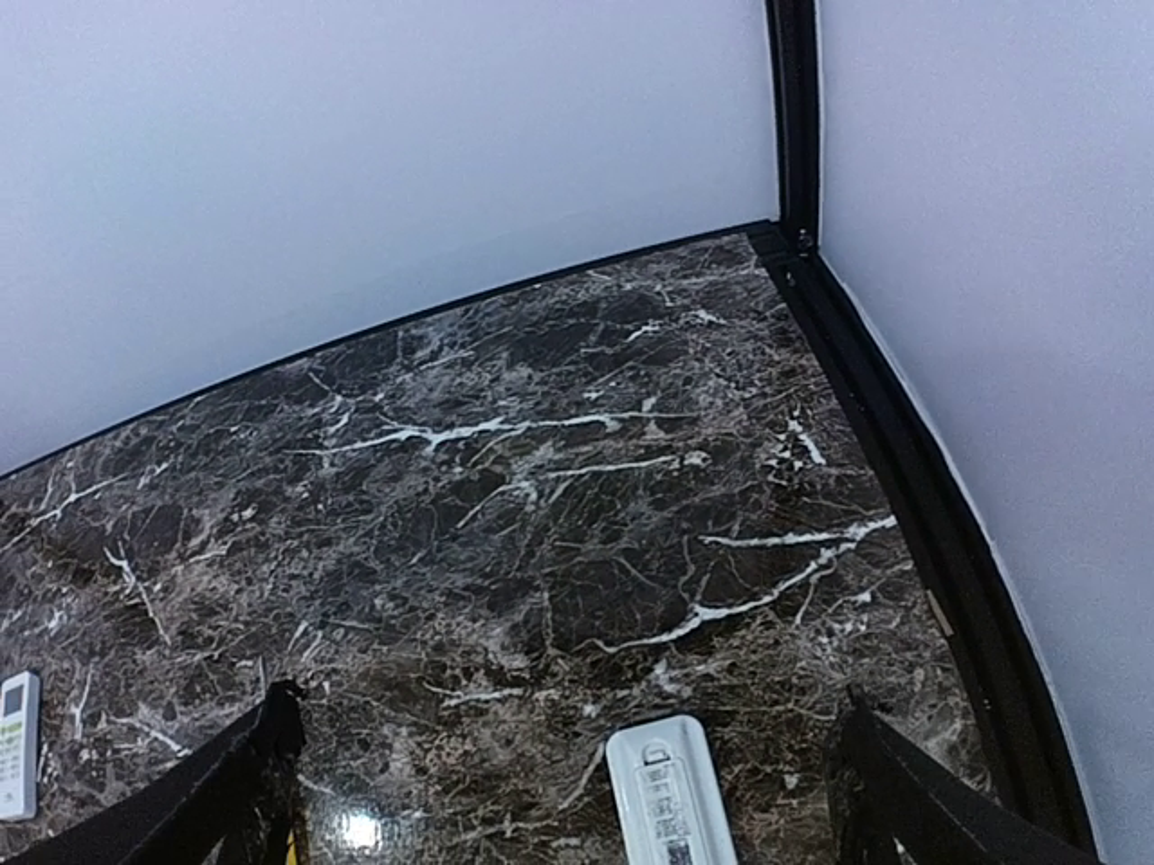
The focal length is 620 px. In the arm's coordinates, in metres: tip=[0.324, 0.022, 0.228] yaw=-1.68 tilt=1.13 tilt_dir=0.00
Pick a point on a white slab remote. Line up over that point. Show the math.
White slab remote: at (662, 775)
Where the gripper would land: (666, 809)
Offset right in the image: about -0.001 m
Offset up in the image: about 0.016 m
Image right, in the arm's axes = (cos(yaw), sin(yaw)) = (cos(-1.68), sin(-1.68)) = (-0.109, -0.994)
Image up, in the arm's axes = (-sin(yaw), cos(yaw)) = (0.994, -0.109)
Move = offset right * image right + offset up * image up = -0.001 * (-0.109, -0.994) + 0.016 * (0.994, -0.109) = (0.016, -0.001) m
Goal = tip + move = (0.324, 0.022) + (0.016, -0.001) = (0.340, 0.021) m
Distance to move = sqrt(0.016^2 + (-0.001)^2) = 0.016 m
Lined up to begin with (within 0.02 m)? 0.016 < 0.02, so yes
